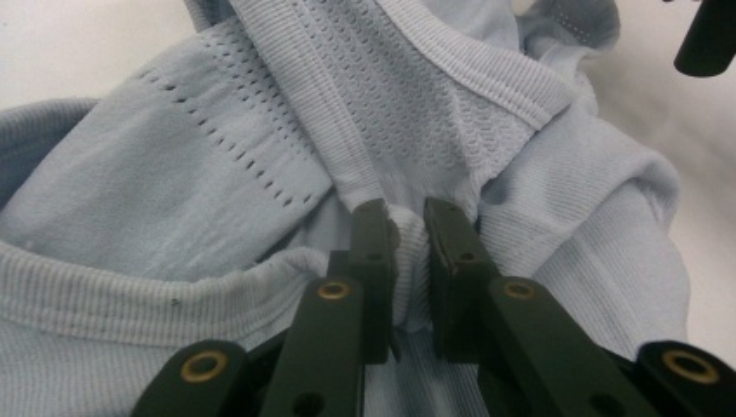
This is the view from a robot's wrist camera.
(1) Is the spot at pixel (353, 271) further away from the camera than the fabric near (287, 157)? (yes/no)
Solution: No
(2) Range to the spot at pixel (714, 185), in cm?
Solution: 23.8 centimetres
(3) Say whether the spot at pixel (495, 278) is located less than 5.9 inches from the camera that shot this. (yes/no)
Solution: Yes
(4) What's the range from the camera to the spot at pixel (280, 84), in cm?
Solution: 12.7 centimetres
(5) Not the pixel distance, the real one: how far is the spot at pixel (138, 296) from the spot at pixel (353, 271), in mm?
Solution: 62 millimetres
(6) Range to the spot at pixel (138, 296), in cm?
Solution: 10.0 centimetres
